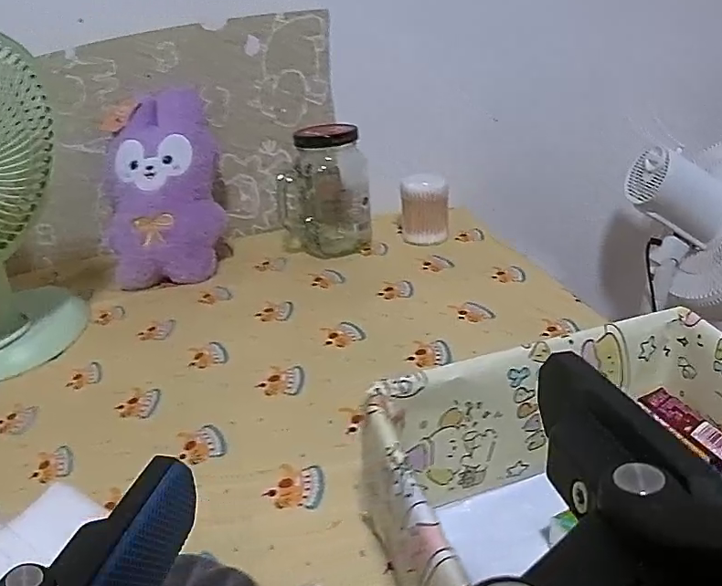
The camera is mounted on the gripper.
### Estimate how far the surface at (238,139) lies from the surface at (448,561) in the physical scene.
60 cm

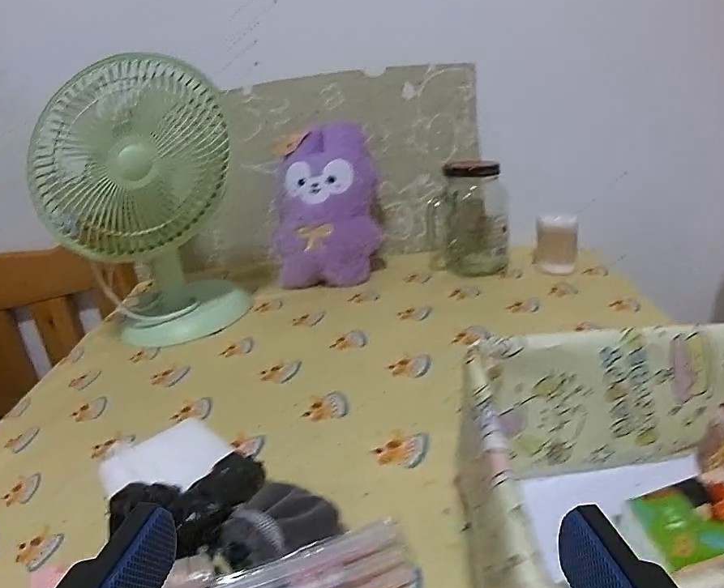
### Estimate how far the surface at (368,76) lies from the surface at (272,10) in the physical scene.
17 cm

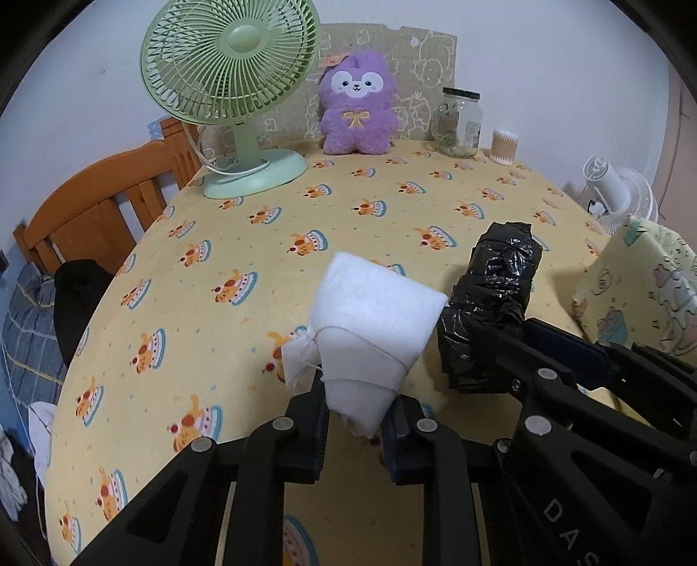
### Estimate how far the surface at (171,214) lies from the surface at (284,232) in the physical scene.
21 cm

